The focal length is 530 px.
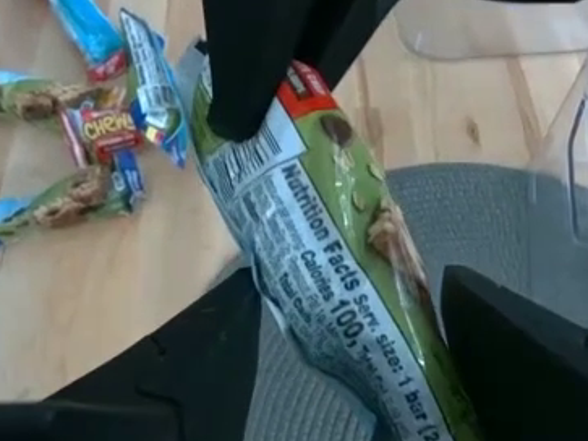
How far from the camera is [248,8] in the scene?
11.1 centimetres

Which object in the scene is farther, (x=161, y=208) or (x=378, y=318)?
(x=161, y=208)

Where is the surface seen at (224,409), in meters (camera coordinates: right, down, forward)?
(-0.010, 0.027, 0.078)

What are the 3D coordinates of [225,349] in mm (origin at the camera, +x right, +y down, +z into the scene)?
(-10, 18, 77)

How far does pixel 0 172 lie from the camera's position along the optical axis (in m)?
0.338

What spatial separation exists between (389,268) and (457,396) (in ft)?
0.079

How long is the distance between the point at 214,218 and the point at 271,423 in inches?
4.84

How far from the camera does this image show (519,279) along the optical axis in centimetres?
30.4

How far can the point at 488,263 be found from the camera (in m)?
0.309

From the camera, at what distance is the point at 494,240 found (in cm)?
31.5

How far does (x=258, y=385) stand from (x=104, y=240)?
4.92 inches

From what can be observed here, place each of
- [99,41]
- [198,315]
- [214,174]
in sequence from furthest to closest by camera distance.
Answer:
[99,41] → [214,174] → [198,315]

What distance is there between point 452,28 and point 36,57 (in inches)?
12.02

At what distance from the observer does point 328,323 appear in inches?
3.68

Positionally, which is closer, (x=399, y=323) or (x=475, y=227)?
(x=399, y=323)

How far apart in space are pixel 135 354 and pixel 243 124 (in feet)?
0.194

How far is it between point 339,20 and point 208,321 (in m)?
0.075

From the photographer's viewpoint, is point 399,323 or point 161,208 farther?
point 161,208

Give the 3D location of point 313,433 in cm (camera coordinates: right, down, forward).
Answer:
(1.0, 10.7, 26.9)

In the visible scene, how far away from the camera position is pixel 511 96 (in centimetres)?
36.6

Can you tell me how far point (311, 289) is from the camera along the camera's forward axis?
95 mm

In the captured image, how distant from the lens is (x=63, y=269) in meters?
0.309

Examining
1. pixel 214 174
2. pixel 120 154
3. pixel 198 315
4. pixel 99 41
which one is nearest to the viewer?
pixel 198 315
